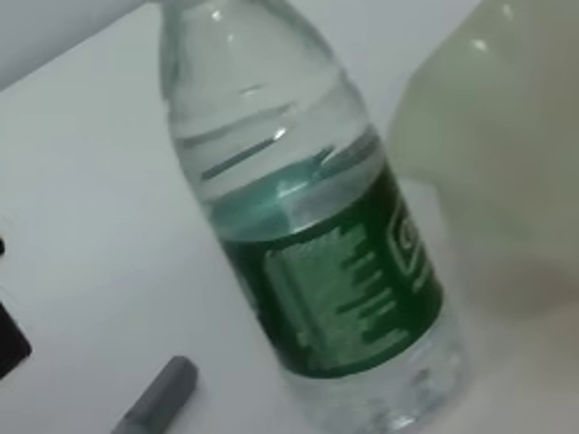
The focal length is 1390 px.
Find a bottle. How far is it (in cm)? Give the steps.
Position in the image: (281, 152)
Edges: (205, 210), (372, 129)
Span in pixels = √((372 - 205)² + (210 - 129)²) = 186 px
Real span ≈ 5.7 cm
Depth = focal length × real span / span in pixels = 1390 × 5.7 / 186 = 42.6 cm
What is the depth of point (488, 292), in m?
0.49
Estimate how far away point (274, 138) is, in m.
0.41
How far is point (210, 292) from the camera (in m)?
0.57
